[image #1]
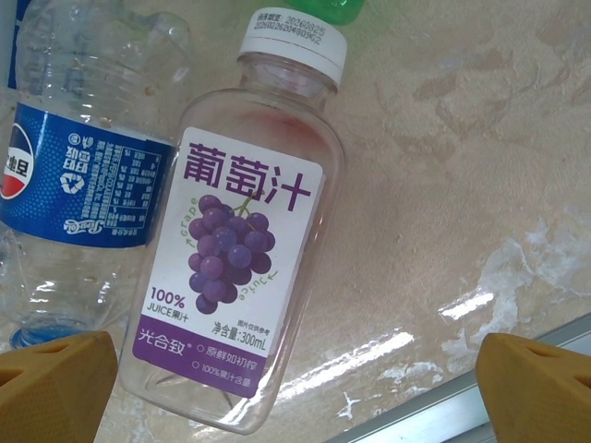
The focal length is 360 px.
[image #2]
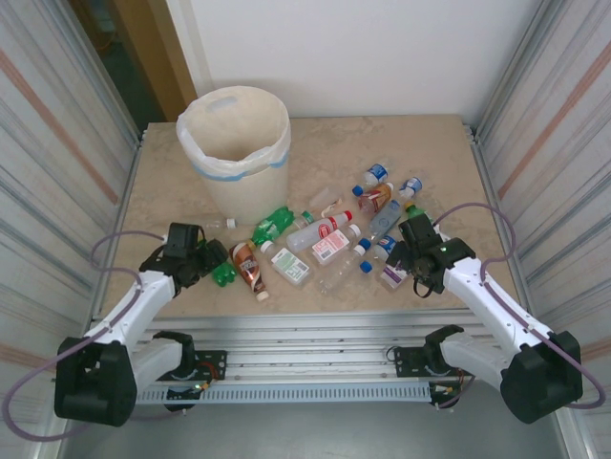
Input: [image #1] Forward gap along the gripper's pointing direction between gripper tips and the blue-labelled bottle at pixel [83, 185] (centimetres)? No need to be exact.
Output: 4
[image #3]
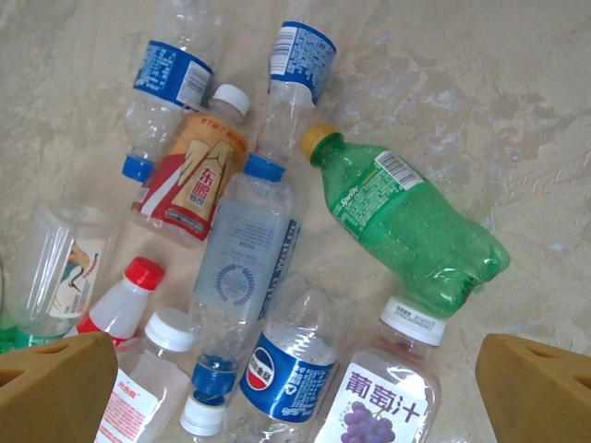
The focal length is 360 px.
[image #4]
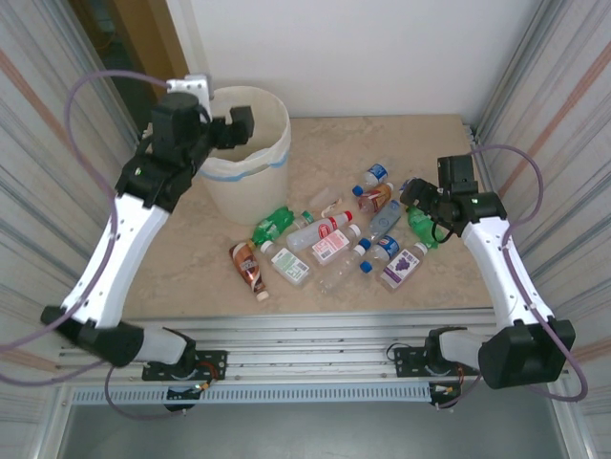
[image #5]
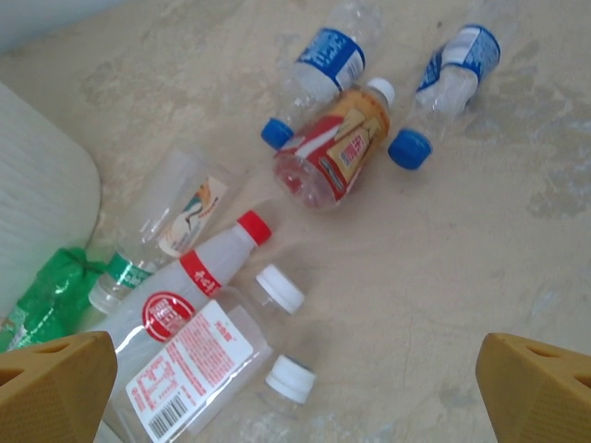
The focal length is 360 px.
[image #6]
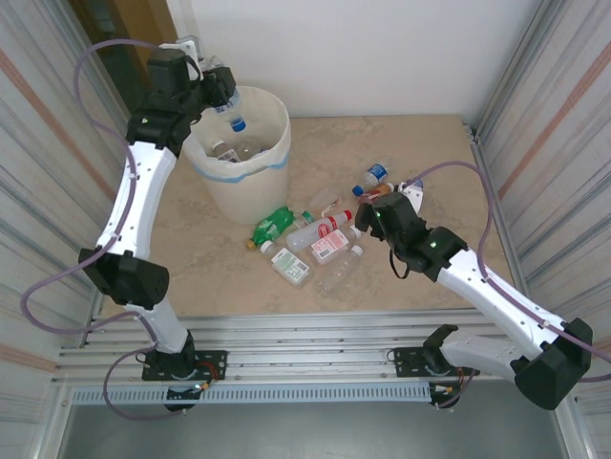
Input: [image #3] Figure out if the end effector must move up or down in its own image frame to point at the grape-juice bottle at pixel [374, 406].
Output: down
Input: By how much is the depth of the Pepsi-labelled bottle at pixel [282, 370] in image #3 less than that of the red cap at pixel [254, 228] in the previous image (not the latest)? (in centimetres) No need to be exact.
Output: 8
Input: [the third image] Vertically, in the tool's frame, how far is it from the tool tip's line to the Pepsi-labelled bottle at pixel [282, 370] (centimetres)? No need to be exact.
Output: 12 down
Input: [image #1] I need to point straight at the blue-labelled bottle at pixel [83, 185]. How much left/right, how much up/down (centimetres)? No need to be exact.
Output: 7 to the left; 3 up
